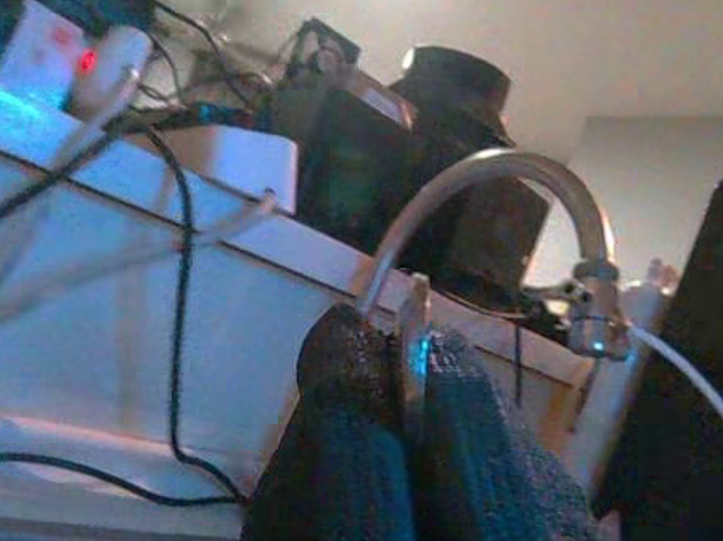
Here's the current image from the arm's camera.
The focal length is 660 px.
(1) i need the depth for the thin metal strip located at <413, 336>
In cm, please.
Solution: 8 centimeters
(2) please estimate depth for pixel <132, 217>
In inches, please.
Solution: 17 inches
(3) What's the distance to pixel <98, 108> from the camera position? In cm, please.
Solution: 40 centimeters
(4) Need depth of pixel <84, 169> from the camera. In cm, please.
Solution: 39 centimeters
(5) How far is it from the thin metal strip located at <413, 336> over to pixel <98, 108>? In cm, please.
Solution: 38 centimeters
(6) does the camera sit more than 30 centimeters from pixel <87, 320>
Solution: yes
